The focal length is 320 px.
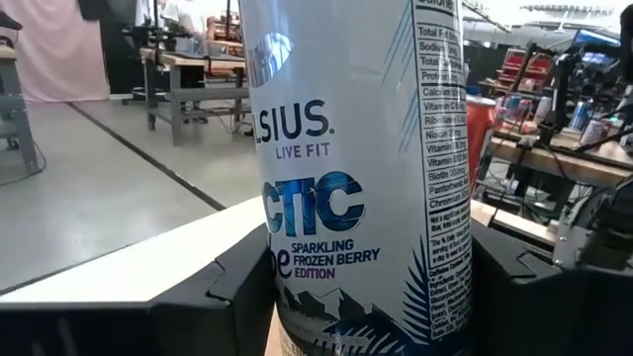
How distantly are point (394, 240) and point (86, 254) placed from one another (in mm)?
1981

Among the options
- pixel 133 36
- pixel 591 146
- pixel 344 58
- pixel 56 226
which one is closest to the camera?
pixel 344 58

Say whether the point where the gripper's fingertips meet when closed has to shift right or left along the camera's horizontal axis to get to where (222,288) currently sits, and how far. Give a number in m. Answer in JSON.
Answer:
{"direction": "left", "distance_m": 0.029}

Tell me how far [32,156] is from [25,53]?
6.226 feet

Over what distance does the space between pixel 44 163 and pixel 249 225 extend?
2959 mm

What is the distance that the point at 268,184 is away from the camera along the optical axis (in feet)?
0.238

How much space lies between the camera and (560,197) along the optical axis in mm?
2425

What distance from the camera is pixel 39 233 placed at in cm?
170.5

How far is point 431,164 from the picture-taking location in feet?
0.214

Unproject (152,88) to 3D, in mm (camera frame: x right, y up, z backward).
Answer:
(-1740, 969, -3345)

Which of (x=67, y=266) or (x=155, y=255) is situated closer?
(x=155, y=255)

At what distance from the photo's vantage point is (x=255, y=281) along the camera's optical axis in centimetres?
6.5

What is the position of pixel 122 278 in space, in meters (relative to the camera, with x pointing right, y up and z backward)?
(-0.124, -0.062, -0.200)

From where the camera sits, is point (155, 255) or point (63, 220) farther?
point (63, 220)

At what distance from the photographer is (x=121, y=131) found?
3292 millimetres

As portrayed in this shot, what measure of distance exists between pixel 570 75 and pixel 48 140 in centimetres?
378.9

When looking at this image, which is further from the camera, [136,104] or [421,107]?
[136,104]

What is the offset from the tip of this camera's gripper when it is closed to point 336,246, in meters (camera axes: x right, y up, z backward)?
(-0.006, 0.006, 0.044)

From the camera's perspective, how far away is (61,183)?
86.72 inches

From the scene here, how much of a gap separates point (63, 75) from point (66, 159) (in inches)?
71.96

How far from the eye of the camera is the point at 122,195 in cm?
218.1

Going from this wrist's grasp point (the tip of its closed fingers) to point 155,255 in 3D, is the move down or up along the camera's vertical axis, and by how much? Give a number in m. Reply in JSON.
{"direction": "down", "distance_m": 0.034}

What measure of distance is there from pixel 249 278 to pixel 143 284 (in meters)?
0.168

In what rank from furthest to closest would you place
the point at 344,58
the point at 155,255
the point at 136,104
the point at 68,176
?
the point at 136,104
the point at 68,176
the point at 155,255
the point at 344,58

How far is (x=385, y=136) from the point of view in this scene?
6.3 centimetres

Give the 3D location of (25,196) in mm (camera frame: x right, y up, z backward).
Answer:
(-1855, -99, -2005)

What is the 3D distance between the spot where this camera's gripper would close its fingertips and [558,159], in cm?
158.6
